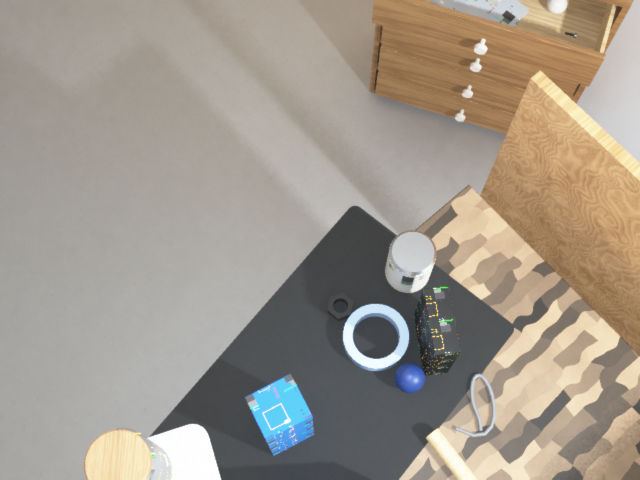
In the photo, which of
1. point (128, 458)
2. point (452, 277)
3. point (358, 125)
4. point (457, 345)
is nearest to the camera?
point (128, 458)

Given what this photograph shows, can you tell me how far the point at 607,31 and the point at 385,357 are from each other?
0.881 m

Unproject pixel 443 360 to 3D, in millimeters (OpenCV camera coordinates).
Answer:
(184, 180, 1381)

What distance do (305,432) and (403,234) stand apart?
339 millimetres

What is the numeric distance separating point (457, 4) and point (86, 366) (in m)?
1.250

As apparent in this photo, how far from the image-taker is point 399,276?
145.7 cm

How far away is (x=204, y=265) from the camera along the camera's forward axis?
7.891ft

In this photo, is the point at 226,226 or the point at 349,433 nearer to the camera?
the point at 349,433

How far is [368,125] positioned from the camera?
8.307 feet

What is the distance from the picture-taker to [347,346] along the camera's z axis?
1.479 metres

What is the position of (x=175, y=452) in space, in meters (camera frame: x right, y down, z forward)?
(-0.192, 0.282, 1.230)

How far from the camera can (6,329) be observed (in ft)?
7.719

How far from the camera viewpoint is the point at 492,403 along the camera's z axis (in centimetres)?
146.7

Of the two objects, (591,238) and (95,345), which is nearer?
(591,238)

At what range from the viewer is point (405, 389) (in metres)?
1.447

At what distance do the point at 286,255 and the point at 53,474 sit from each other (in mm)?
786

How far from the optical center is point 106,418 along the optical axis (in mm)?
2279
